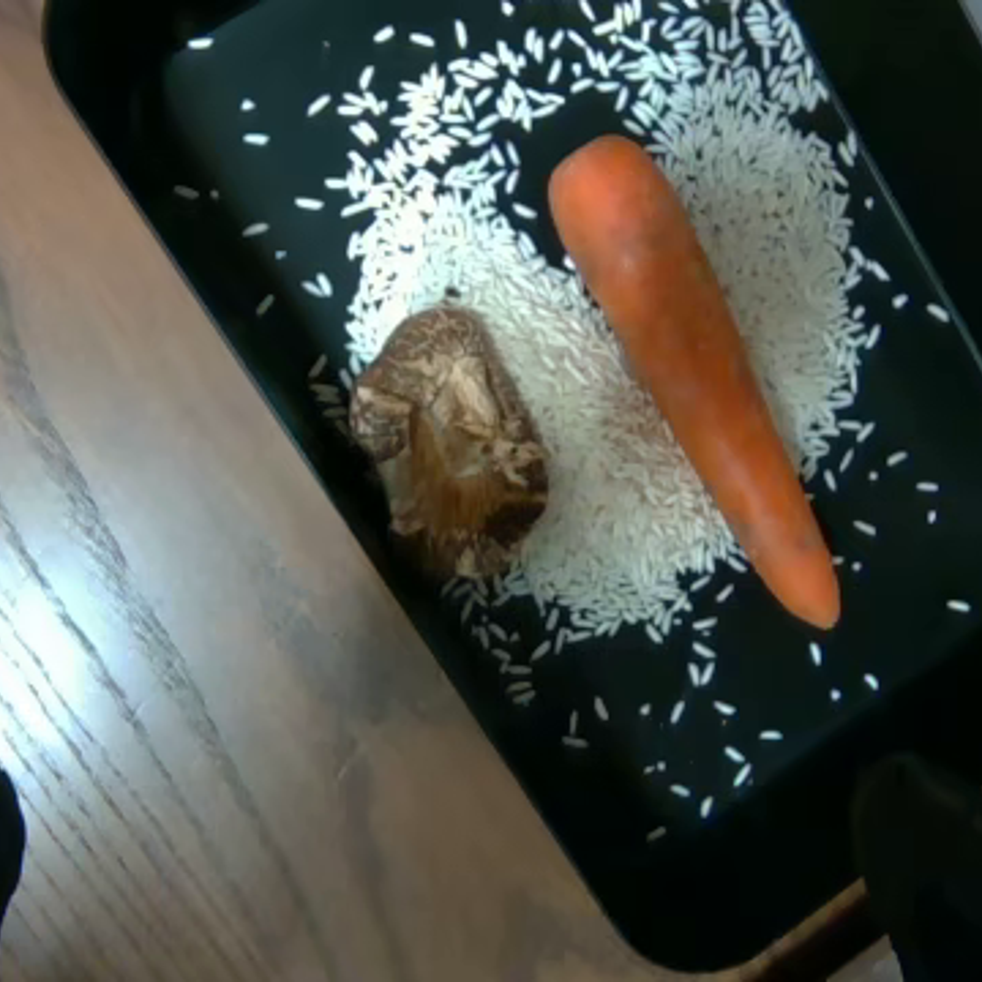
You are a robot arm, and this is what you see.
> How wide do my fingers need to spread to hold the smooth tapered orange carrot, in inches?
About 0.9 inches
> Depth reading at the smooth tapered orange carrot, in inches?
About 8.2 inches
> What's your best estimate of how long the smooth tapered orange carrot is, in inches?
About 5.4 inches
